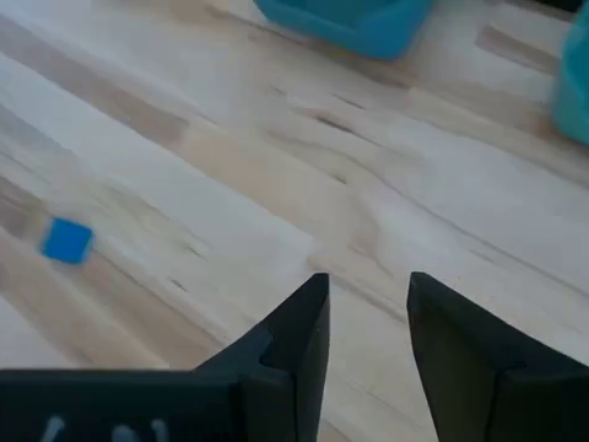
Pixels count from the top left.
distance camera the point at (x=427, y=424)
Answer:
About 0.228 metres
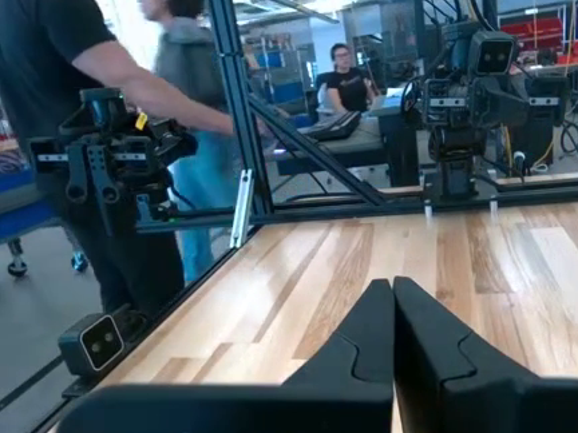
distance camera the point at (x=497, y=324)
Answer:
About 0.393 metres
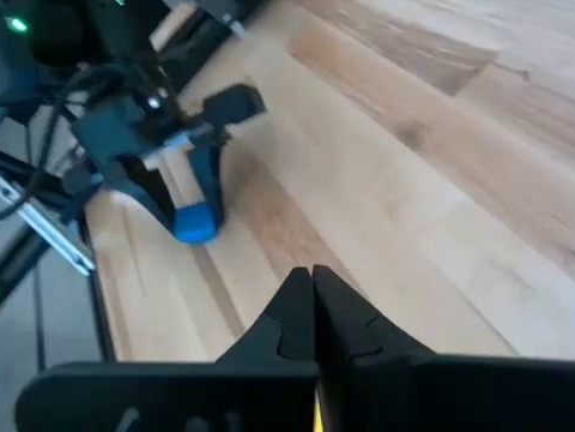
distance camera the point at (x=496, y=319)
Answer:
About 0.209 metres
